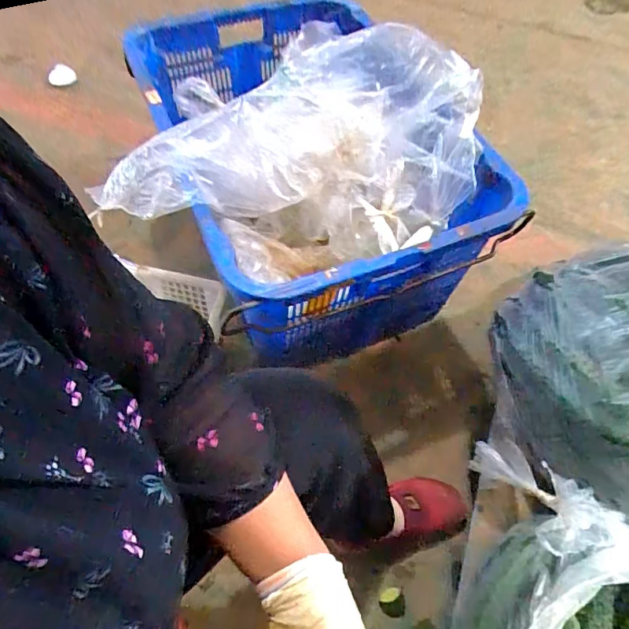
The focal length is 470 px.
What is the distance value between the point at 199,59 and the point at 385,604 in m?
1.002

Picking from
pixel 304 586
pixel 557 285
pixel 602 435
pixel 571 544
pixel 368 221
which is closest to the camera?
pixel 304 586

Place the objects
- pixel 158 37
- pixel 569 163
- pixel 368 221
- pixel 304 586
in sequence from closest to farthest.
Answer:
1. pixel 304 586
2. pixel 368 221
3. pixel 158 37
4. pixel 569 163

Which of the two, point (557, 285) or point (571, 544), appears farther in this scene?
point (557, 285)

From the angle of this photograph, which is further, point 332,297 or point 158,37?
point 158,37

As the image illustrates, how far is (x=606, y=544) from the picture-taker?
0.431 m

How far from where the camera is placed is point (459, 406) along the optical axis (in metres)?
0.886

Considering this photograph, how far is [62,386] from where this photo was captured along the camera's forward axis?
0.211 m

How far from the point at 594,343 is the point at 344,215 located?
0.376 metres

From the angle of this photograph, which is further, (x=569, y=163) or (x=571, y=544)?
(x=569, y=163)

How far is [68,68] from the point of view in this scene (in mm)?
1249

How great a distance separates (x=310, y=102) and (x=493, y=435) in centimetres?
53.9

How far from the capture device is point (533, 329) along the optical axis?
24.22 inches

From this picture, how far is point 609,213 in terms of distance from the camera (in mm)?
1201

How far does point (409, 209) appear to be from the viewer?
0.706 metres

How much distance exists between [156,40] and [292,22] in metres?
0.240

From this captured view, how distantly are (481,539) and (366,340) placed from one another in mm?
340

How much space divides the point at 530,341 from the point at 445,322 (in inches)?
16.17

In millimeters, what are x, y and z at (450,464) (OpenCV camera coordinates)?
(238, 263, 819)

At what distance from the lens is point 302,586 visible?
331 mm

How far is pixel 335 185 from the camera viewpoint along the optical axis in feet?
2.273

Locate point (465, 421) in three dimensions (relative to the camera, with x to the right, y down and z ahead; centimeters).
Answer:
(27.9, 19.7, 86.5)

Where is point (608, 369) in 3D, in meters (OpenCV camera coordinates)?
(0.311, 0.059, 0.493)
